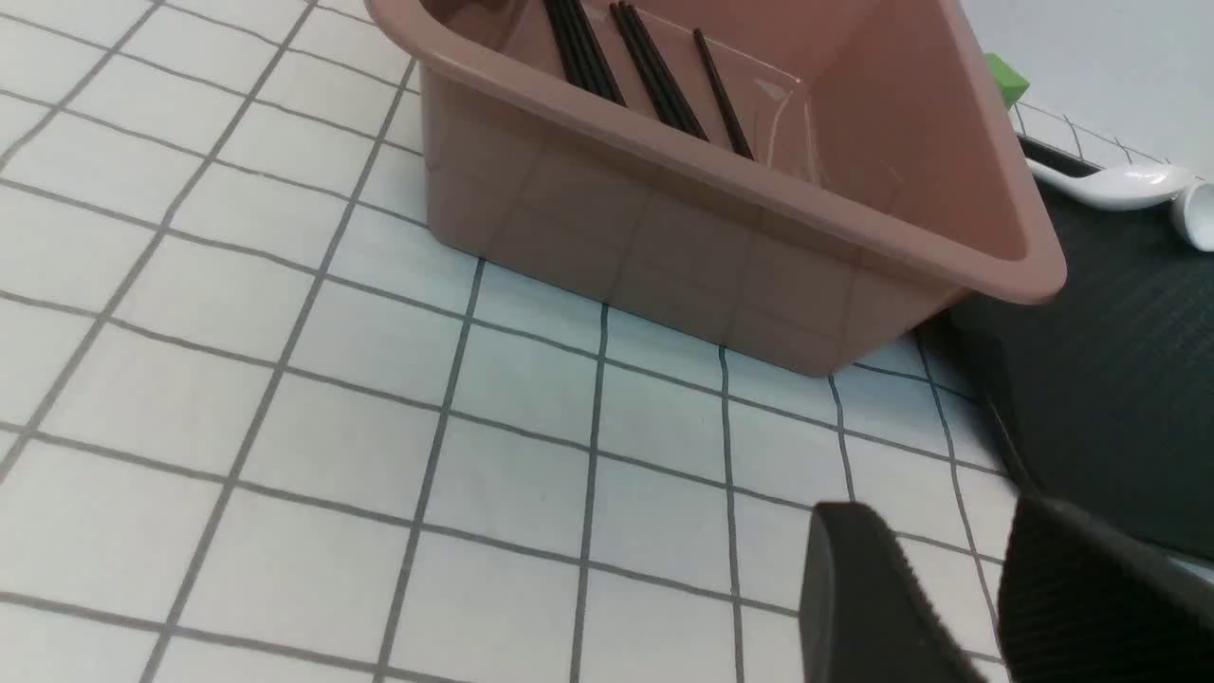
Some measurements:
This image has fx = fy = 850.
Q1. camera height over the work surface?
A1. 207 millimetres

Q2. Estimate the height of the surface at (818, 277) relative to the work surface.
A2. 57 millimetres

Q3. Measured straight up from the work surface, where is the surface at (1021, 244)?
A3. 89 millimetres

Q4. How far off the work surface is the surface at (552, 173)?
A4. 58 millimetres

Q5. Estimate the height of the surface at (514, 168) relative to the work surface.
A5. 53 millimetres

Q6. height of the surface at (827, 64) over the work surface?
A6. 23 millimetres

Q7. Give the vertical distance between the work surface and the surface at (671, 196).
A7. 67 millimetres

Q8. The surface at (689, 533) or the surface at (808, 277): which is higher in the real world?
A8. the surface at (808, 277)

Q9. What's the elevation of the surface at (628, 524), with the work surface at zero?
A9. 0 millimetres

